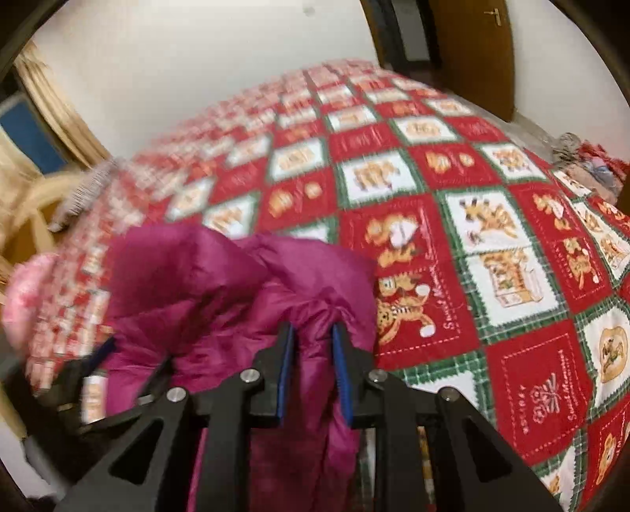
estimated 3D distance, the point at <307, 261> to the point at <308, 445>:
0.107 metres
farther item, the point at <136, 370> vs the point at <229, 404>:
The point at <136, 370>
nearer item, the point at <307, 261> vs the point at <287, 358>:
The point at <287, 358>
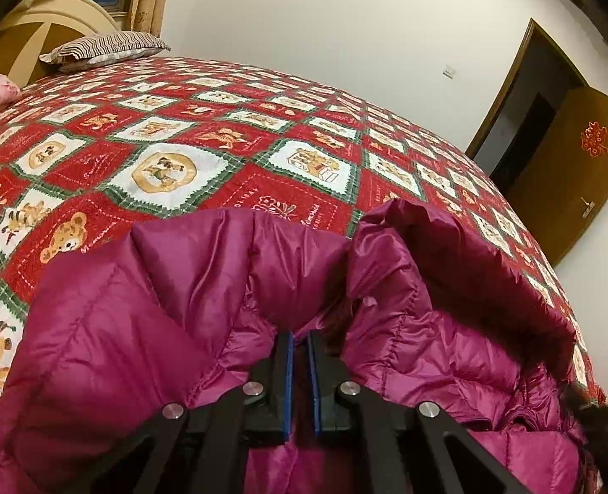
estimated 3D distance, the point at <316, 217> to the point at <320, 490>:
0.153 metres
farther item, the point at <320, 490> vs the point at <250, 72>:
The point at <250, 72>
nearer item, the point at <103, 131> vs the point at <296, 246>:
The point at <296, 246>
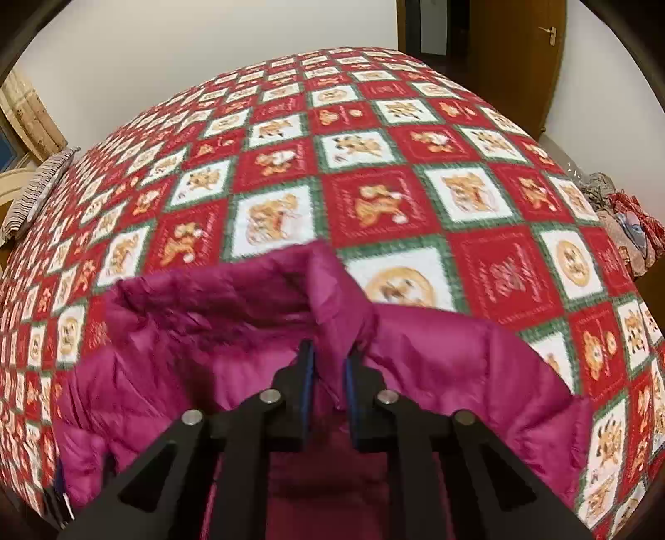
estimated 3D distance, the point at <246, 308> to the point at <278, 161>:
0.188 metres
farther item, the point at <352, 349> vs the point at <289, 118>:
The point at <289, 118>
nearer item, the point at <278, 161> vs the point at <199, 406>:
The point at <199, 406>
